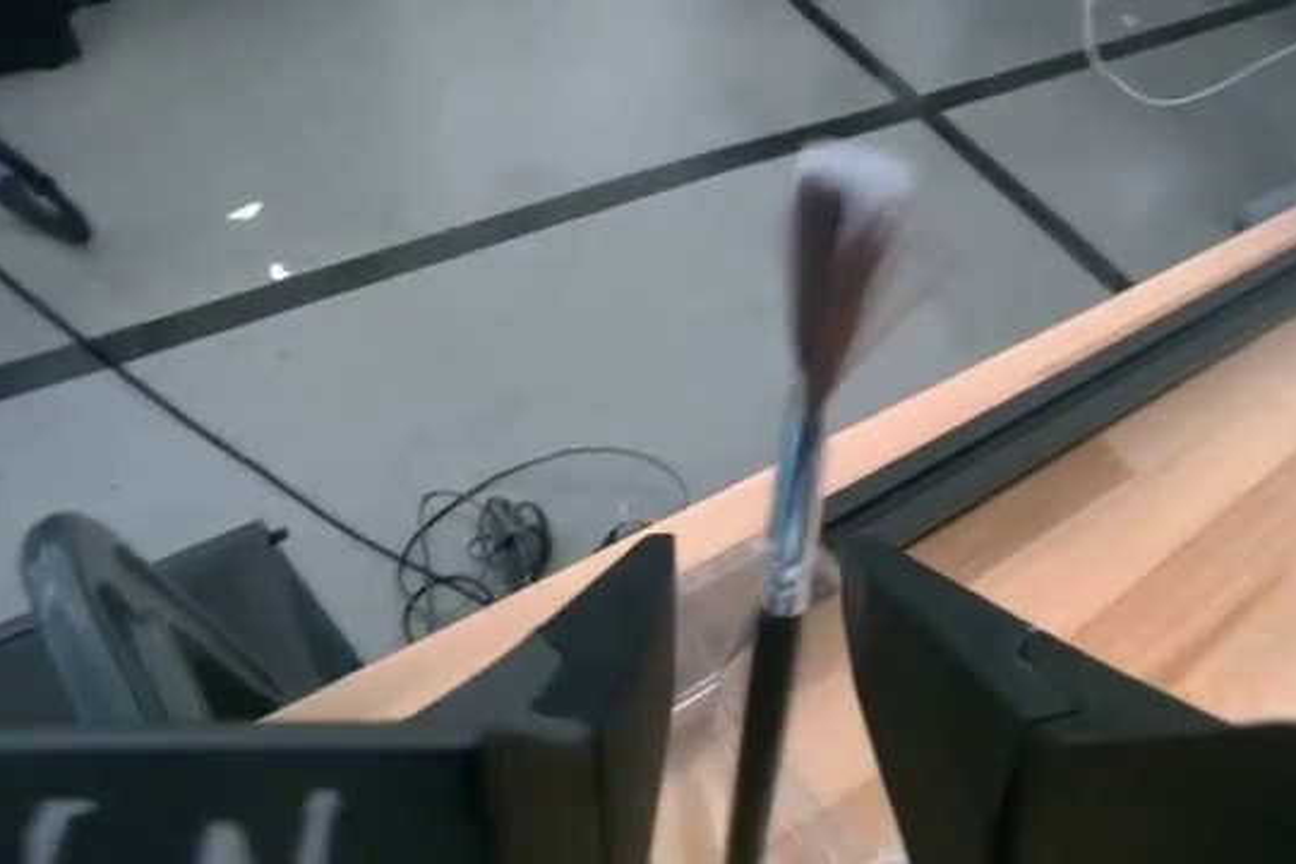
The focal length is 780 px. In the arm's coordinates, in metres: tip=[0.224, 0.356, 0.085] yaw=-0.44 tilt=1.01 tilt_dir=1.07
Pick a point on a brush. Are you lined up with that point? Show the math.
Brush: at (805, 519)
Going straight down, the gripper lands at: (742, 634)
Error right in the picture ≈ 0.008 m
Error up in the picture ≈ 0.011 m
Picture right, in the arm's axes = (cos(yaw), sin(yaw)) = (cos(-0.44), sin(-0.44)) = (0.905, -0.426)
Picture up, in the arm's axes = (-sin(yaw), cos(yaw)) = (0.426, 0.905)
Move = error right × picture right + error up × picture up = 0.008 × (0.905, -0.426) + 0.011 × (0.426, 0.905) = (0.012, 0.007) m
Target = tip + move = (0.224, 0.356) + (0.012, 0.007) = (0.236, 0.363) m
Length of the move = √(0.012² + 0.007²) = 0.014 m
Lined up (within 0.02 m)? 0.014 < 0.02, so yes
